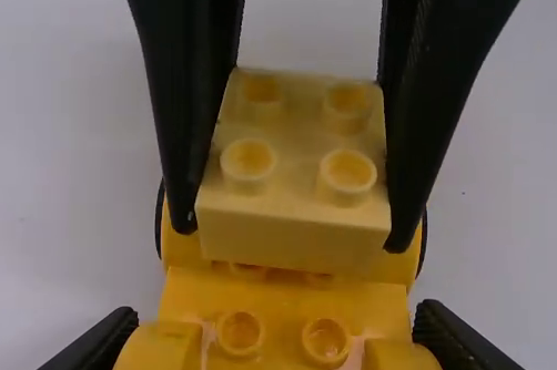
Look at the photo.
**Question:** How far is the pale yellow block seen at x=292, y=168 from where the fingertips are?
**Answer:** 1.6 inches.

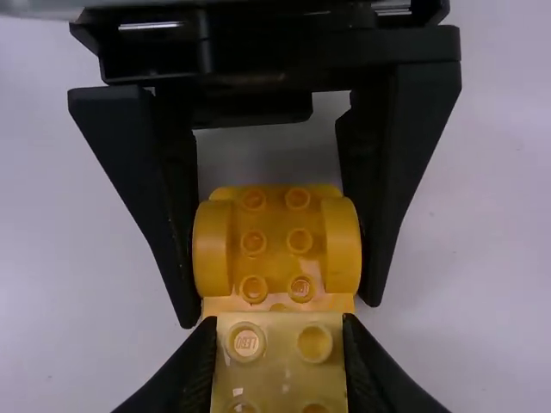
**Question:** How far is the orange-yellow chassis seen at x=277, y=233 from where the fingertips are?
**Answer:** 1.2 inches.

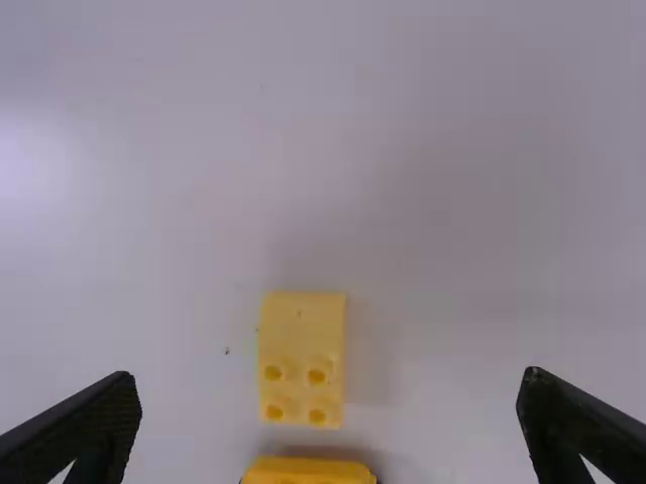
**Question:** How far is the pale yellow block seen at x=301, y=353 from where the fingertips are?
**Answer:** 1.7 inches.

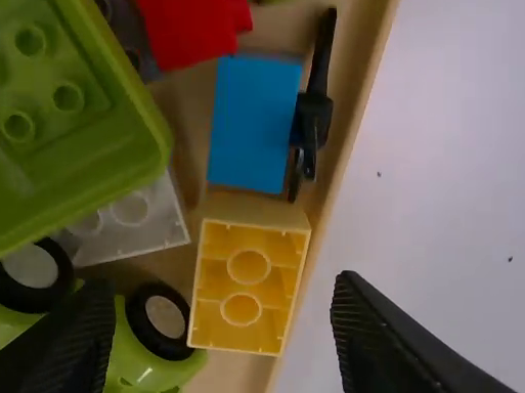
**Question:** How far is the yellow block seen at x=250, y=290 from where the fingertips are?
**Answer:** 1.2 inches.

